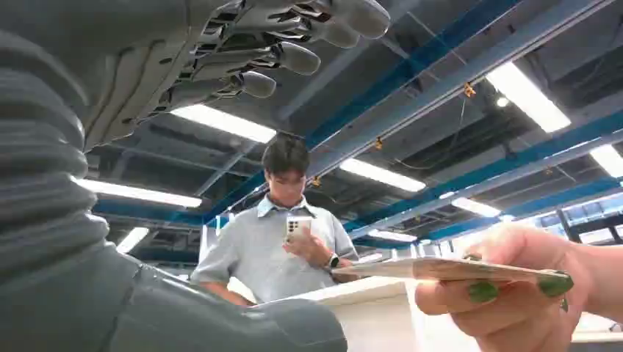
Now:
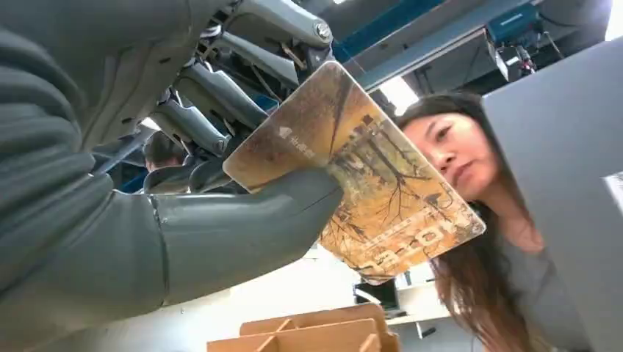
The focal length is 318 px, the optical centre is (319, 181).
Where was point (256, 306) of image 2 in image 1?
[438, 335]
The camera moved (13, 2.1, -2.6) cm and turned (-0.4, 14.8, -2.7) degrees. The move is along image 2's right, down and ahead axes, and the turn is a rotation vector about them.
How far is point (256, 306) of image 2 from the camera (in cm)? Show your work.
In image 1: (438, 335)
Lens distortion: small
With the camera's turn undone = (438, 335) rotated by (0.4, -14.8, 2.7) degrees = (344, 327)
Parallax in x = 344 - 256 = 88 px
Pixels from centre = 344 - 319 = 25 px
Depth = (focal length × move right - pixels from centre × move ahead) / parallax = (318 × 13 - 25 × (-2.6)) / 88 = (4134 - (-65)) / 88 = 4199 / 88 = 47.7 cm
